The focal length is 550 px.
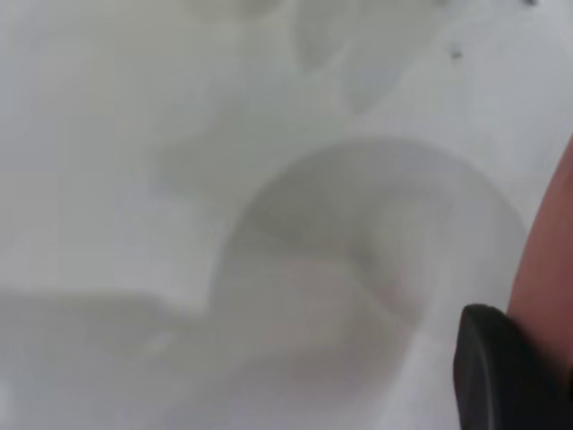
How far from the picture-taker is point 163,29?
0.278 m

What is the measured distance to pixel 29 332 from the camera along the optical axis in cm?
23.6

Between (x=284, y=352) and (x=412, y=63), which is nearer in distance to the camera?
(x=284, y=352)

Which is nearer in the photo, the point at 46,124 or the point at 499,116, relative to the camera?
the point at 46,124

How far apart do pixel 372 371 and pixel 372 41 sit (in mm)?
188

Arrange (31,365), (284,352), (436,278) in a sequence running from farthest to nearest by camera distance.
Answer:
1. (436,278)
2. (284,352)
3. (31,365)

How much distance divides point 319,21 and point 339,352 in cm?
18.4

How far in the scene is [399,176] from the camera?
31.7 cm

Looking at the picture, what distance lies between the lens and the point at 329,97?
12.12 inches

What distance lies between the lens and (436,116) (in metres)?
0.333

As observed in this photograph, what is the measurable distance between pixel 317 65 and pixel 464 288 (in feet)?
0.502

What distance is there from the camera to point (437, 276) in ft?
1.035

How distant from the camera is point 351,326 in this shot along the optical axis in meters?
0.291

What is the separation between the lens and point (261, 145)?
0.288m

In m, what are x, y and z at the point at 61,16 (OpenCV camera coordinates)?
(-0.109, -0.096, 0.260)

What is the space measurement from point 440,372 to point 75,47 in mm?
252

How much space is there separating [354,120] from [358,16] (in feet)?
0.209

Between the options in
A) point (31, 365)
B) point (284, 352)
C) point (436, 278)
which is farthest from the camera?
point (436, 278)

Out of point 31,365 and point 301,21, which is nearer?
point 31,365

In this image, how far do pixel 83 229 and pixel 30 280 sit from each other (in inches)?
1.21

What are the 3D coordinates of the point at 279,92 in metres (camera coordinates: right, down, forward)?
(-0.007, -0.070, 0.296)

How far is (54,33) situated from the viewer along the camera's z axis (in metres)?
0.258

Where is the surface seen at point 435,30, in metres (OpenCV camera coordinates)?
(0.089, -0.119, 0.343)
